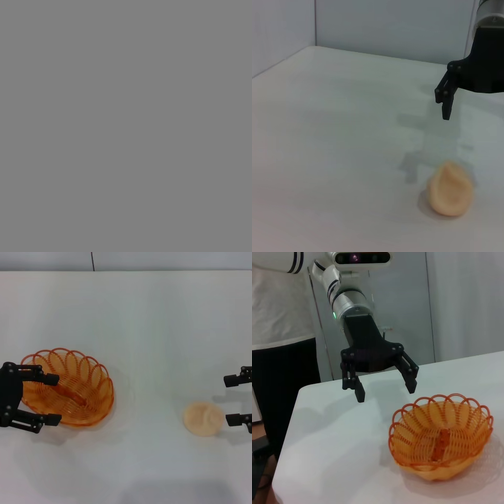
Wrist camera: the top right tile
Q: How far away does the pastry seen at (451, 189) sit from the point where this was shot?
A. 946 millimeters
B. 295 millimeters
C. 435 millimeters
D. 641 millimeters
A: C.
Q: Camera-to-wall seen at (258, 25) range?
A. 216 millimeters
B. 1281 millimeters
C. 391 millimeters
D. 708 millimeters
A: D.
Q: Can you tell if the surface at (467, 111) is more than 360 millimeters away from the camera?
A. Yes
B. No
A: A.
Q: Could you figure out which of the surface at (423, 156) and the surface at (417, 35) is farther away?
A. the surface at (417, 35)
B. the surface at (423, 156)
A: A.
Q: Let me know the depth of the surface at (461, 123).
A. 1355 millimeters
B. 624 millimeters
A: B.
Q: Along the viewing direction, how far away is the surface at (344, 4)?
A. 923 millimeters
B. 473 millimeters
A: A.
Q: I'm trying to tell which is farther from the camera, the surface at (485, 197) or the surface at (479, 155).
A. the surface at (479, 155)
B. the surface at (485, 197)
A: A.
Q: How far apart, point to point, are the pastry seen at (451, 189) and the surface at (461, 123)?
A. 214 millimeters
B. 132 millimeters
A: A.
